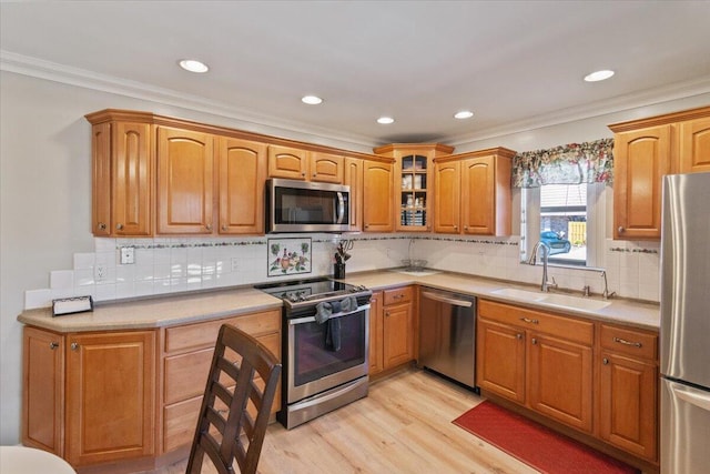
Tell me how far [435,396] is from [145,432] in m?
2.19

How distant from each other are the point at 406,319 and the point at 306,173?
1.72 m

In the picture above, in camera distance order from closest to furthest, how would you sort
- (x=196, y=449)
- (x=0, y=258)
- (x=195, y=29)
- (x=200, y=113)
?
1. (x=196, y=449)
2. (x=195, y=29)
3. (x=0, y=258)
4. (x=200, y=113)

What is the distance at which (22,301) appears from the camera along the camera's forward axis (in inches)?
85.1

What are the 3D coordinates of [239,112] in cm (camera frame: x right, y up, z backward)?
(-100, 107, -298)

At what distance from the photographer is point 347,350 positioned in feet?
9.53

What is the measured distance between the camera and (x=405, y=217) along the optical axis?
12.6 ft

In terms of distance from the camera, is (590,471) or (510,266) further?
(510,266)

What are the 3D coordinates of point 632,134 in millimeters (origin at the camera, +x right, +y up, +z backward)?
(1889, 694, -2342)

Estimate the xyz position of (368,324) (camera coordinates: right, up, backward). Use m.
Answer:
(0.12, -0.79, -3.10)

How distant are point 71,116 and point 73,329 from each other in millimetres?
1409

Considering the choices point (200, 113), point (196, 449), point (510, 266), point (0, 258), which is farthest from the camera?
point (510, 266)

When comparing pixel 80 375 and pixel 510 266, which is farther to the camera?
pixel 510 266

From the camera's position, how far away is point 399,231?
12.5ft

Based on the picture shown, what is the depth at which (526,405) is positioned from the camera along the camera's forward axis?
2.67 meters

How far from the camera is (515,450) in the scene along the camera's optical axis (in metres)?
2.33

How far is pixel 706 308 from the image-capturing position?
1.70 m

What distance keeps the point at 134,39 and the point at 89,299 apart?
1608mm

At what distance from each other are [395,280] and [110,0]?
2.91m

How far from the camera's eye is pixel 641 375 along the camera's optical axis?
2098 millimetres

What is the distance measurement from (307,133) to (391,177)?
99 centimetres

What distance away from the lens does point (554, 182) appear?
10.1 feet

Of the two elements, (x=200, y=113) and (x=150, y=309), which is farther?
(x=200, y=113)
